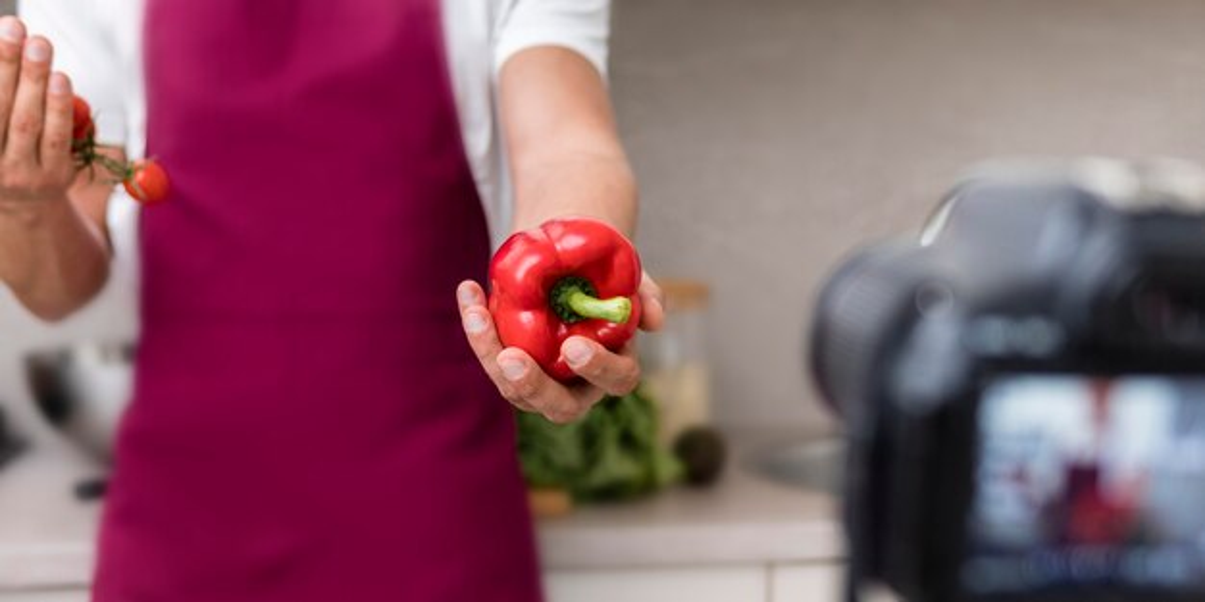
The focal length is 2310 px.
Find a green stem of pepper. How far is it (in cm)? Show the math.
Pixel: (586, 302)
Edges: (549, 295), (630, 314)
Span in the image = sqrt((630 - 549)**2 + (314 - 295)**2) = 83 px
Real span ~ 5.2 cm
Distance from the camera = focal length * real span / span in the image = 2310 * 5.2 / 83 = 144.7 cm
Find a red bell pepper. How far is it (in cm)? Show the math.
Pixel: (564, 289)
Edges: (493, 318), (640, 260)
Span in the image = sqrt((640 - 493)**2 + (318 - 260)**2) = 158 px
Real span ~ 9.7 cm
Distance from the camera = focal length * real span / span in the image = 2310 * 9.7 / 158 = 141.8 cm
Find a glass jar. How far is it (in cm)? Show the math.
Pixel: (680, 360)
Edges: (670, 445), (682, 279)
Span in the image = sqrt((682 - 670)**2 + (445 - 279)**2) = 166 px
Real span ~ 16.4 cm
Distance from the camera = focal length * real span / span in the image = 2310 * 16.4 / 166 = 228.2 cm
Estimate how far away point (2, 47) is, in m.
1.418
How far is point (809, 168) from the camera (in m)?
2.469
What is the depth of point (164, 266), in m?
1.744
